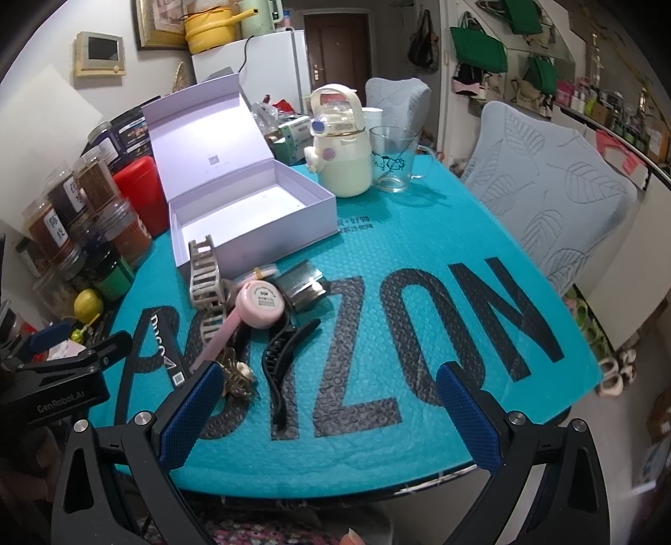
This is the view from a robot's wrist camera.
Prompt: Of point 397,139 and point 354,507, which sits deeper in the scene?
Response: point 397,139

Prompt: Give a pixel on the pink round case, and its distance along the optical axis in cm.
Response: 260,304, 24.5 centimeters

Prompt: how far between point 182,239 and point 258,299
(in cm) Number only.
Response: 23.8

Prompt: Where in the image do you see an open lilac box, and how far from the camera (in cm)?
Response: 252,210, 42.8 centimeters

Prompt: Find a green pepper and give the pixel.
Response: no green pepper visible

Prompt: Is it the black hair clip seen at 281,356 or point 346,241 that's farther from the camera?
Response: point 346,241

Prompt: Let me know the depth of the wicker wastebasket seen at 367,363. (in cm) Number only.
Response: not in the image

